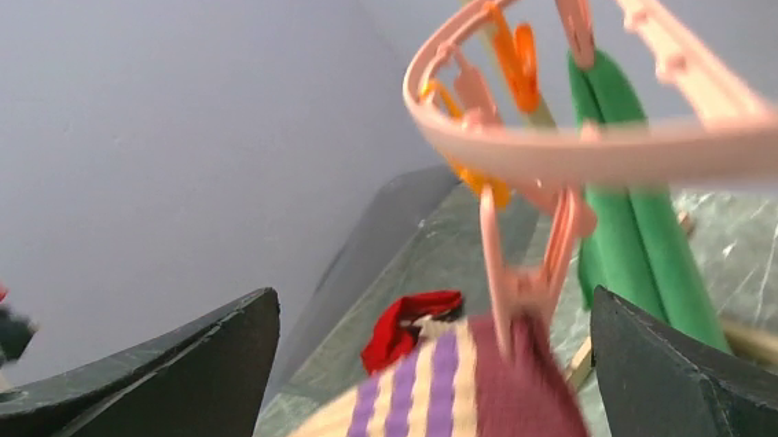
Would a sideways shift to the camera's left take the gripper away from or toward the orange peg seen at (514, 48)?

Away from

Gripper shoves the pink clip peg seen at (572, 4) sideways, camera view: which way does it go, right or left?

Right

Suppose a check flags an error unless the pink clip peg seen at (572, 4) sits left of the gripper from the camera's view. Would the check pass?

No

